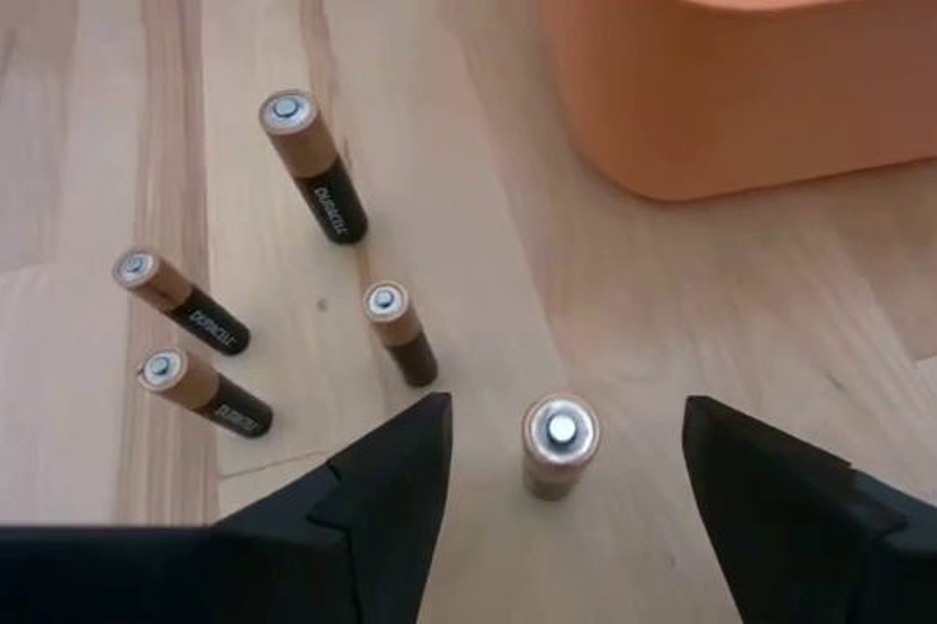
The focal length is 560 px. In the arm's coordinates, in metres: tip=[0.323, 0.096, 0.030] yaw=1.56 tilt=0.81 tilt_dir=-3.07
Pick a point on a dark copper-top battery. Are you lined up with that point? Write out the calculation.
Dark copper-top battery: pixel (559, 422)
Spot straight below the gripper: (572, 411)
Gap right in the image ≈ -0.002 m
Gap up in the image ≈ -0.005 m
Image right, in the arm's axes = (cos(yaw), sin(yaw)) = (cos(1.56), sin(1.56)) = (0.011, 1.000)
Image up, in the arm's axes = (-sin(yaw), cos(yaw)) = (-1.000, 0.011)
Move = gap right × image right + gap up × image up = -0.002 × (0.011, 1.000) + (-0.005) × (-1.000, 0.011) = (0.005, -0.002) m
Target = tip + move = (0.323, 0.096) + (0.005, -0.002) = (0.328, 0.094) m
Distance to move = √(0.005² + (-0.002)²) = 0.005 m
Lined up (within 0.02 m)? 0.005 < 0.02, so yes
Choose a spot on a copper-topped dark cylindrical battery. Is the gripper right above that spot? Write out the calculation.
Copper-topped dark cylindrical battery: pixel (177, 375)
Spot straight below the gripper: (572, 411)
Gap right in the image ≈ -0.075 m
Gap up in the image ≈ 0.005 m
Image right, in the arm's axes = (cos(yaw), sin(yaw)) = (cos(1.56), sin(1.56)) = (0.011, 1.000)
Image up, in the arm's axes = (-sin(yaw), cos(yaw)) = (-1.000, 0.011)
Move = gap right × image right + gap up × image up = -0.075 × (0.011, 1.000) + 0.005 × (-1.000, 0.011) = (-0.006, -0.075) m
Target = tip + move = (0.323, 0.096) + (-0.006, -0.075) = (0.317, 0.021) m
Distance to move = √((-0.006)² + (-0.075)²) = 0.075 m
Lined up (within 0.02 m)? 0.075 ≥ 0.02, so no
